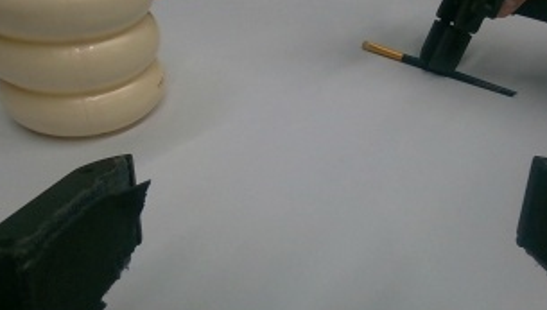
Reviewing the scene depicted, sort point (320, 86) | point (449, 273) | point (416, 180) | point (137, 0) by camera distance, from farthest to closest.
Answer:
1. point (320, 86)
2. point (416, 180)
3. point (137, 0)
4. point (449, 273)

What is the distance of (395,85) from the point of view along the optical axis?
1.127 feet

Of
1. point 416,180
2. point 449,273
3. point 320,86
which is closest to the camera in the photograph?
point 449,273

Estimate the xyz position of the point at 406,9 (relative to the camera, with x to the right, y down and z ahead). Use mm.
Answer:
(174, -190, 493)

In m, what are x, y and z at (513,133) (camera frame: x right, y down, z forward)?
(0.193, -0.017, 0.301)

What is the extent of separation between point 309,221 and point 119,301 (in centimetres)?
10.3

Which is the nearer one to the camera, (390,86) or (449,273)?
(449,273)

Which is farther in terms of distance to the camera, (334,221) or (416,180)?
(416,180)

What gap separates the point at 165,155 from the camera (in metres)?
0.254

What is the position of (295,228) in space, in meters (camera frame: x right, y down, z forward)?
(0.012, 0.041, 0.216)

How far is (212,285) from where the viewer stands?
18.8 centimetres

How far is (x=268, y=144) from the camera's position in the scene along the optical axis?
0.269m

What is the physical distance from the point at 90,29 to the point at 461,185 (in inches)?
9.58

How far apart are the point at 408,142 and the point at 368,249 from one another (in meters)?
0.106

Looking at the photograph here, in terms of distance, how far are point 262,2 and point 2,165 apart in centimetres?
33.5

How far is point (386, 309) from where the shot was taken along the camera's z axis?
0.184 meters

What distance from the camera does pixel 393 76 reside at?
35.6cm

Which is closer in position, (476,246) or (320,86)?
(476,246)

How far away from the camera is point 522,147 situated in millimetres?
287

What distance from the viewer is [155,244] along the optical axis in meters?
0.203

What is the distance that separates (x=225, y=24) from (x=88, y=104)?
213 millimetres

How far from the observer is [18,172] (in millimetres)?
234

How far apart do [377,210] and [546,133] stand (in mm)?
184
